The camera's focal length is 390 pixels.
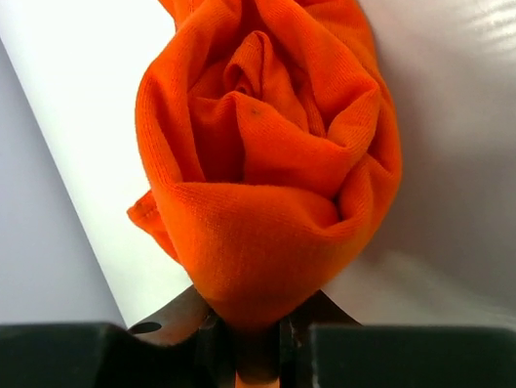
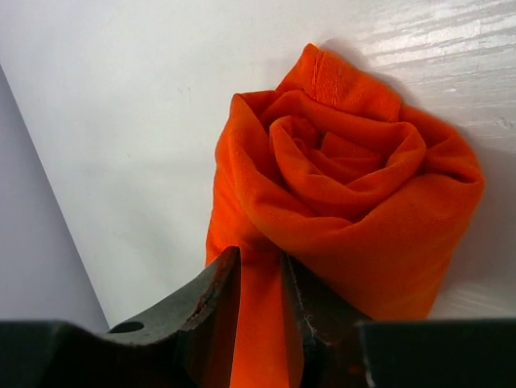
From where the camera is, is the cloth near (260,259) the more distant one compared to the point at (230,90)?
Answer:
no
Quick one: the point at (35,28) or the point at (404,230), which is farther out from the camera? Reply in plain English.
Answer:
Checking the point at (404,230) against the point at (35,28), the farther from the camera turns out to be the point at (35,28).
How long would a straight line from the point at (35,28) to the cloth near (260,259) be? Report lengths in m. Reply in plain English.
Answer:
Measured point to point, the point at (35,28) and the cloth near (260,259) are 0.38 m apart.
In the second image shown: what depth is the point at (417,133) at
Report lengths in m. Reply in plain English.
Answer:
Relative to the camera, the point at (417,133) sits at a depth of 0.11 m.
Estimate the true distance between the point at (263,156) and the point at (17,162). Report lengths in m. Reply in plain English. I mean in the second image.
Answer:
The Euclidean distance from the point at (263,156) to the point at (17,162) measures 0.64 m.
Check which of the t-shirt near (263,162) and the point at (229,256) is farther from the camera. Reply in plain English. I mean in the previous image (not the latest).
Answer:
Between the t-shirt near (263,162) and the point at (229,256), the one lying at greater depth is the t-shirt near (263,162).
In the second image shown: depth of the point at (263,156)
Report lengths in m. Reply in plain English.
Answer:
The point at (263,156) appears at a camera distance of 0.13 m.
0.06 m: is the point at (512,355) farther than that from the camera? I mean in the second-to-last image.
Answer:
no
